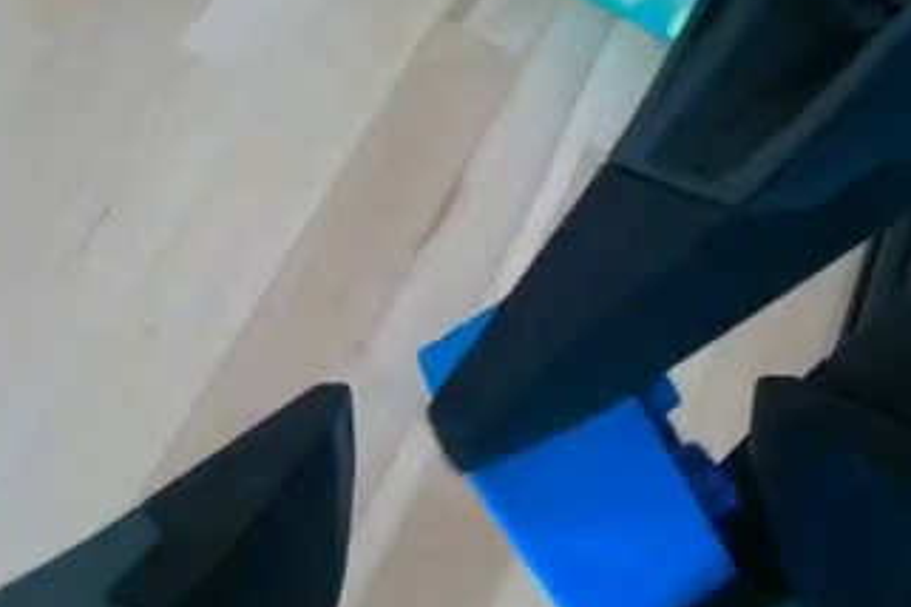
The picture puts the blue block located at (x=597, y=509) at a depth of 9.7 centimeters.
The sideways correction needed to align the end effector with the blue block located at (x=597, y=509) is 0.4 centimeters to the right.
